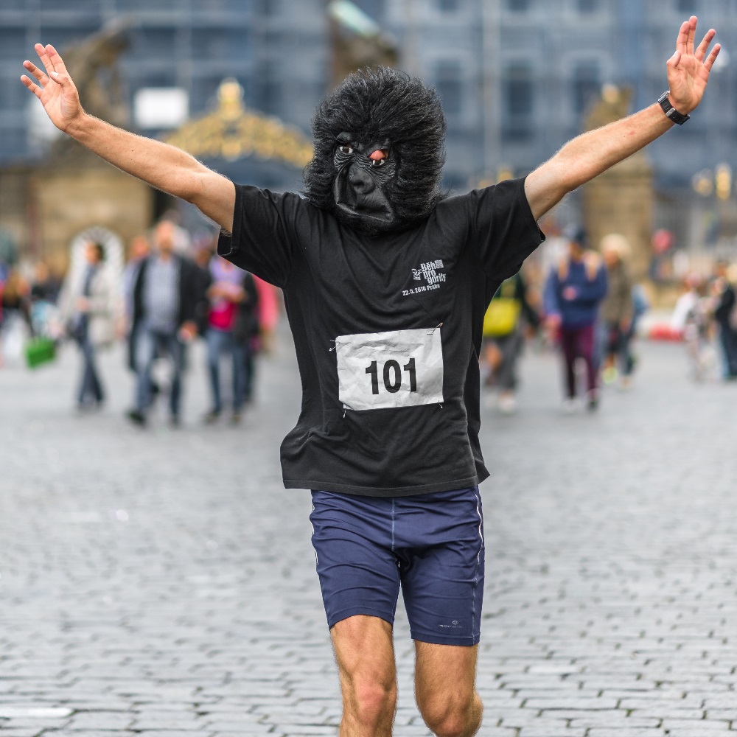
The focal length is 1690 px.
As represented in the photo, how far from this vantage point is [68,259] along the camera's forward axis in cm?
3325

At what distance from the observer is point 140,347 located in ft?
47.8

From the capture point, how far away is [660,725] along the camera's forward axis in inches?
189

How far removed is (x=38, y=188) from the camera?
33094 mm

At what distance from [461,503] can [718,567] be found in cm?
385

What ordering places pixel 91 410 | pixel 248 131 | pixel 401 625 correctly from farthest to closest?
pixel 248 131 > pixel 91 410 > pixel 401 625

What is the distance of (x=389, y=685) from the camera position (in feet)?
11.7

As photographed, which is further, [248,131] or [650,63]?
[650,63]

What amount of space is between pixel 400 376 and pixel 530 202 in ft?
1.67

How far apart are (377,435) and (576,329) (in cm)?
1196

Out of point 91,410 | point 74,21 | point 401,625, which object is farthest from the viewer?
point 74,21

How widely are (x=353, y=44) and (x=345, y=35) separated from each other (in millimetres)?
1268

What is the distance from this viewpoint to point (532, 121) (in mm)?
59219

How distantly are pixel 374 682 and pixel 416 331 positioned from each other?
30.2 inches

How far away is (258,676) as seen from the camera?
5.49 meters

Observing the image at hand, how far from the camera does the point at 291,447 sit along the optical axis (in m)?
3.86

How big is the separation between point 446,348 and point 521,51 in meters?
57.3

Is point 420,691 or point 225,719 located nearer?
point 420,691

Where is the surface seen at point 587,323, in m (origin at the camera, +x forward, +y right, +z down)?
(15.53, 2.02, -0.41)

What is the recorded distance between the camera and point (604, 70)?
59.1m

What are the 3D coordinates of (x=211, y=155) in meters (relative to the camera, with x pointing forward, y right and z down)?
(31.45, -2.93, -3.98)

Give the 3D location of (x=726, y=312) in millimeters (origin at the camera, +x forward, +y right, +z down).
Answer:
(21109, 4475, -705)

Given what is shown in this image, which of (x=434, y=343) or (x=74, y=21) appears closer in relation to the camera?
(x=434, y=343)
